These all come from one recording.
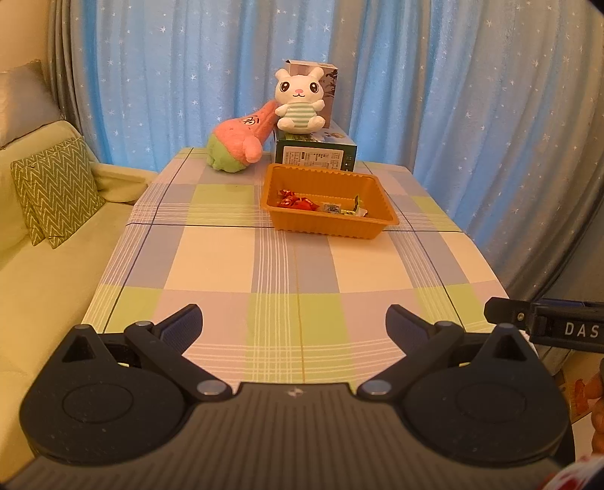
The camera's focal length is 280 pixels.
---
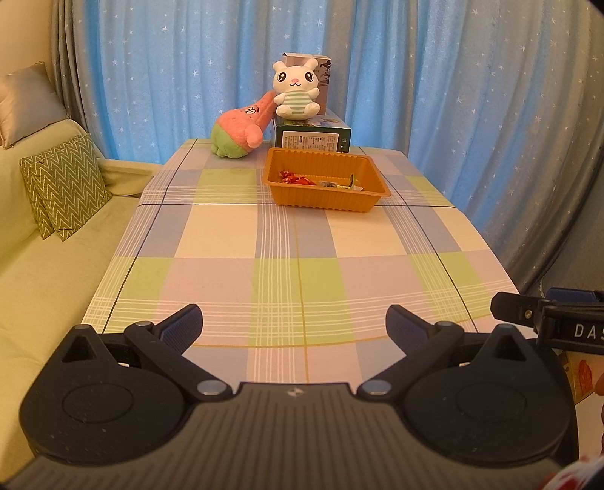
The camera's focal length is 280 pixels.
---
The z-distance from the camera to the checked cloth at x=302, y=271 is 46.8 cm.
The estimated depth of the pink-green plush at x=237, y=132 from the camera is 73.0 cm.
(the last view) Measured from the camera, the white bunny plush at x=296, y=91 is 66.8 cm away.
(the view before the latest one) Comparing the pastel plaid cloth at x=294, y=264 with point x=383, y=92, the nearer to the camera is the pastel plaid cloth at x=294, y=264.
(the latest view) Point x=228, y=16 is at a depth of 76.8 cm.
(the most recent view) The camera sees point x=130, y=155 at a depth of 126.2 cm.
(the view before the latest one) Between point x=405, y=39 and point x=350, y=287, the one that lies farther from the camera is point x=405, y=39.
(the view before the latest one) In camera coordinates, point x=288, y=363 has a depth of 35.0 cm.
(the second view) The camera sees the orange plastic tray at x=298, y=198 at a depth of 58.6 cm.
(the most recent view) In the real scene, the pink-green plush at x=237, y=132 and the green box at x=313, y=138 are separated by 21.1 cm, point to point.
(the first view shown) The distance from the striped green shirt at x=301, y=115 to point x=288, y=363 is 54.5 cm.
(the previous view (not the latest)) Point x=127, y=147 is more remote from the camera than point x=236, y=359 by 82.1 cm.
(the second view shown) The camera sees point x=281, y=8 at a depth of 74.5 cm.
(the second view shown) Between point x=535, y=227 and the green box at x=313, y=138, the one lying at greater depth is point x=535, y=227.
